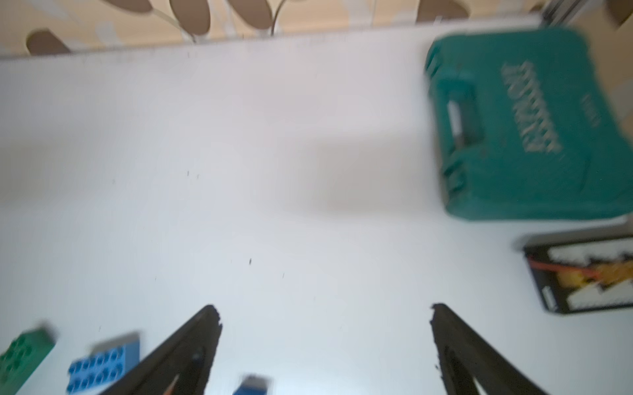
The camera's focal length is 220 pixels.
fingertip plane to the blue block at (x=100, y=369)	8 cm
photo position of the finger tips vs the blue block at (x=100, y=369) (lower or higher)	Higher
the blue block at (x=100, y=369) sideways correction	Left 25 cm
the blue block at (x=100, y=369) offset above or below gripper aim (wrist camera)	Down 18 cm
